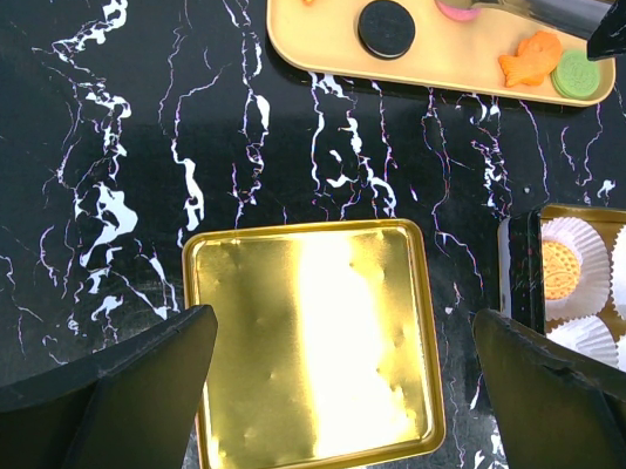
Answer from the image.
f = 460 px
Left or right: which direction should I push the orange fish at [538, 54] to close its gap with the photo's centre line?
left
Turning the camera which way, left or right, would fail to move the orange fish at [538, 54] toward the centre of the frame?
left
